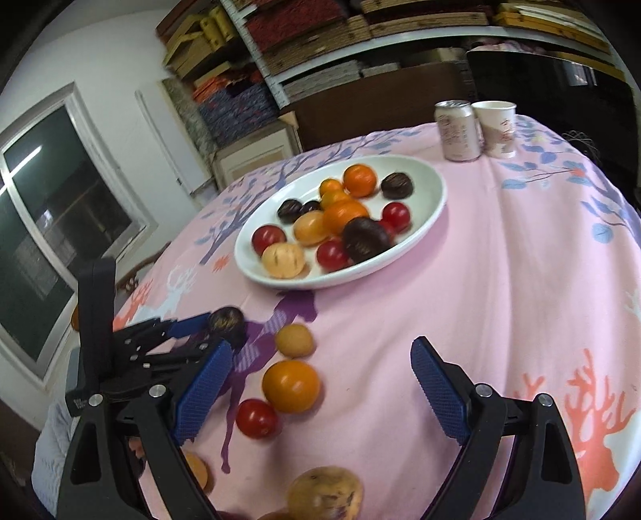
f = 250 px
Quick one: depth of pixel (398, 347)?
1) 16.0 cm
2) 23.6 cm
1
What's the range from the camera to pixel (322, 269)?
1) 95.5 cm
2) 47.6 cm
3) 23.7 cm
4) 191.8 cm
3
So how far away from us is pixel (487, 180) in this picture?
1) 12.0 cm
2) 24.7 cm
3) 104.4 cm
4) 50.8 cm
2
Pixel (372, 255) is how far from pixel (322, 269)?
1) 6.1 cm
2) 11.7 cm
1
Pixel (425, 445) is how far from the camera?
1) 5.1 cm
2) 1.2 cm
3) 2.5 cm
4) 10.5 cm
4
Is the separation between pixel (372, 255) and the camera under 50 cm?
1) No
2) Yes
2
